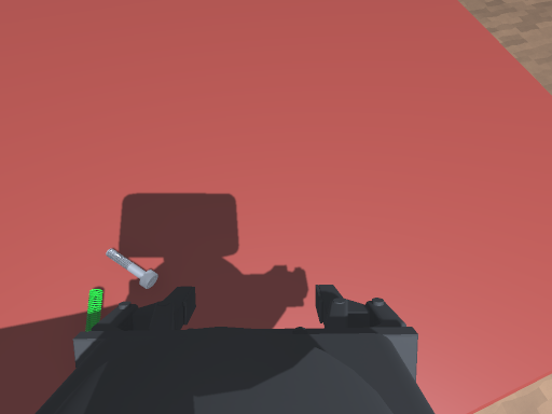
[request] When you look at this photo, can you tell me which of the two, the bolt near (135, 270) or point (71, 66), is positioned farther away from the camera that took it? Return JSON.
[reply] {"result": "point (71, 66)"}
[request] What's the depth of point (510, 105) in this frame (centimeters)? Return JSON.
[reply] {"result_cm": 36.4}
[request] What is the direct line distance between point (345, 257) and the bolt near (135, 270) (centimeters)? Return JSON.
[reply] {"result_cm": 14.3}
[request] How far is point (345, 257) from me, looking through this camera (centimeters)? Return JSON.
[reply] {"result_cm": 27.0}
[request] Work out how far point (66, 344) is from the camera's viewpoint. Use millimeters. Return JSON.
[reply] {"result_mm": 227}
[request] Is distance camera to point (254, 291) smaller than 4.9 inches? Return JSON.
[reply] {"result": false}
